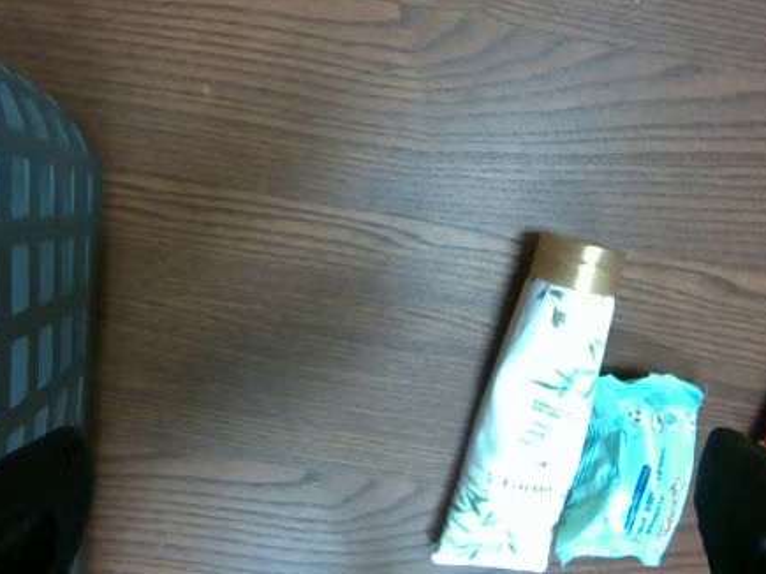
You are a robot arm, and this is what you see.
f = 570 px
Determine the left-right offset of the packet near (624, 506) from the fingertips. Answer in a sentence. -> In the left-right direction, the packet near (624, 506) is displaced from the claw by 13.8 centimeters to the right.
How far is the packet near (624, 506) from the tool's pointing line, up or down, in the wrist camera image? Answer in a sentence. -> In the wrist camera image, the vertical offset of the packet near (624, 506) from the gripper's pointing line is 20.2 centimeters down.
